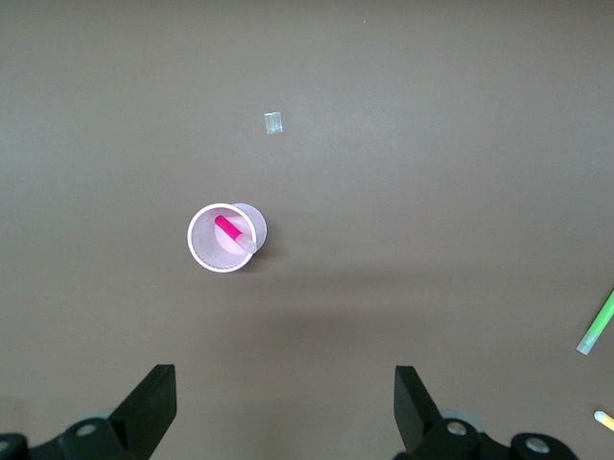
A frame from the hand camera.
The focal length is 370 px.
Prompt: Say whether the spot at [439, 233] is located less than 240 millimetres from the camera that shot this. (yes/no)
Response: no

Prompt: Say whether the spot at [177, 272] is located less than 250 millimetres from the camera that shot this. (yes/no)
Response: no

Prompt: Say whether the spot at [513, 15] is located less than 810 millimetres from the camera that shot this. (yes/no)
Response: yes

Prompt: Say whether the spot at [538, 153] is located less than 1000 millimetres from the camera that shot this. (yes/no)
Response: yes

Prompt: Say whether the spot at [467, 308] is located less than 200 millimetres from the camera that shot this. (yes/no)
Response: no

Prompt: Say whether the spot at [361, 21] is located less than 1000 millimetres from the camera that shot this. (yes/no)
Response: yes

